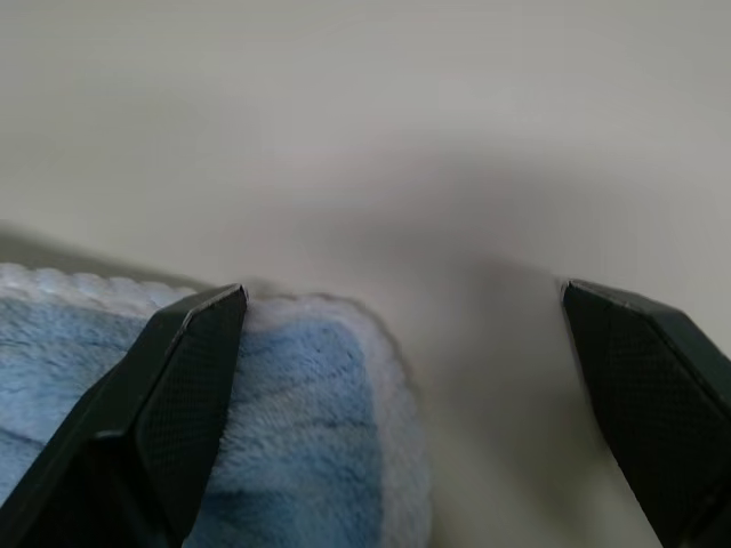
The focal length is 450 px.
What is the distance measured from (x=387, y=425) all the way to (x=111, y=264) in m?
0.08

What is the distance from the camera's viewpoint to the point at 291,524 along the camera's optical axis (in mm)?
78

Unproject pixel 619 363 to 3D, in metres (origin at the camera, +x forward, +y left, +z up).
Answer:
(0.076, -0.044, -0.015)

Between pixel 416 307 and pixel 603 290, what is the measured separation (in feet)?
0.12

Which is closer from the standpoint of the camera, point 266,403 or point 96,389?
point 96,389

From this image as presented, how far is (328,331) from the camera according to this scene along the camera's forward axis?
9.3cm

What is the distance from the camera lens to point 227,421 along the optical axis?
0.281ft

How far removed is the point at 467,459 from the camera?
3.40 inches

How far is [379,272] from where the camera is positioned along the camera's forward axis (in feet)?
0.35

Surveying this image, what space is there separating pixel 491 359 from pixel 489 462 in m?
0.02

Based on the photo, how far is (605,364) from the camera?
0.08m

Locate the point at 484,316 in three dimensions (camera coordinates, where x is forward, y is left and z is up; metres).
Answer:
(0.101, -0.028, -0.010)

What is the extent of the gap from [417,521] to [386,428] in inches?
0.65

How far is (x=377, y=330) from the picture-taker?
94 mm

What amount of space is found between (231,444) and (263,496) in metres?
0.01

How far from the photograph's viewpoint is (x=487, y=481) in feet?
0.28

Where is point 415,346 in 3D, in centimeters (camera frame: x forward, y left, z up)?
(9.6, -1.2, -1.5)

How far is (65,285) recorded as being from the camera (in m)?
0.10

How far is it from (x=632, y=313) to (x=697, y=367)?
0.045 ft

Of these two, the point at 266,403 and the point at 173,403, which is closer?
the point at 173,403

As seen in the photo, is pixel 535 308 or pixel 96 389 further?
pixel 535 308
